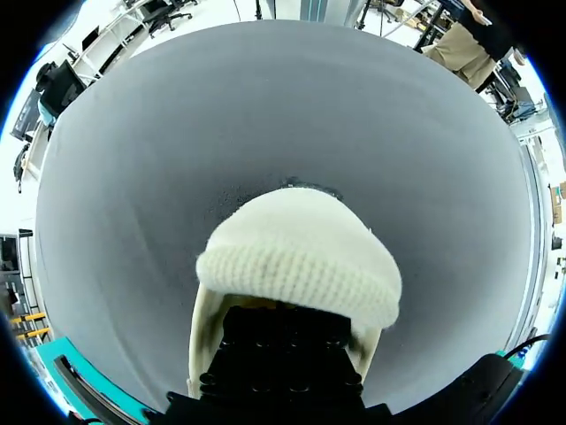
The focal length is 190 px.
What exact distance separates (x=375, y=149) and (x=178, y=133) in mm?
190

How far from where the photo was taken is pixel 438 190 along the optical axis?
143 millimetres

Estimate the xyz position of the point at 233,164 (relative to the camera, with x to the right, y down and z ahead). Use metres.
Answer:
(-0.039, -0.044, 0.147)

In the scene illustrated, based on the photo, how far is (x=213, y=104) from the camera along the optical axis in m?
0.15

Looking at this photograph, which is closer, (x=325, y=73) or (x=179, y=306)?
(x=179, y=306)

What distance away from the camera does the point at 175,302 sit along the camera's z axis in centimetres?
13.6

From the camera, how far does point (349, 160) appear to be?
146 millimetres

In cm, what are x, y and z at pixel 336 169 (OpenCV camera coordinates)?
(4.5, -3.9, 14.6)

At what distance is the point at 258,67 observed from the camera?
0.522 ft

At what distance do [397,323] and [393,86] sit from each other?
26.5cm

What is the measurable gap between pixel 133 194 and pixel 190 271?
0.334 ft

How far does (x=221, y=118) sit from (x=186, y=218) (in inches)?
3.83

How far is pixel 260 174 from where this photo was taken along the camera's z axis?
0.15m

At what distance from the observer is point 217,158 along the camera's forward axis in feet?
0.48

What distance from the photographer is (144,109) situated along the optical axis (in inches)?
6.21

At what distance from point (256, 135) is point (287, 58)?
0.387 ft

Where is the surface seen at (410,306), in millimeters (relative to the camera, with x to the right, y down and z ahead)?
(124, 86, 132)

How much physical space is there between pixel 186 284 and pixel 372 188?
17.9 centimetres

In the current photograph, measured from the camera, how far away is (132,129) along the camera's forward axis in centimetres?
15.5
